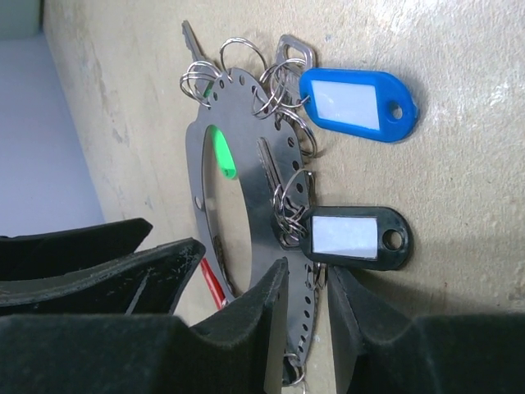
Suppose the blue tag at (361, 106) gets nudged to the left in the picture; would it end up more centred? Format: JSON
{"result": "yes"}

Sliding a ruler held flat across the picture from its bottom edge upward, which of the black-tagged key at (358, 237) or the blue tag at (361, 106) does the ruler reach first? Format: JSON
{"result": "the black-tagged key"}

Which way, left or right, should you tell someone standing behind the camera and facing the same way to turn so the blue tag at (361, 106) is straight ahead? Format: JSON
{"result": "right"}

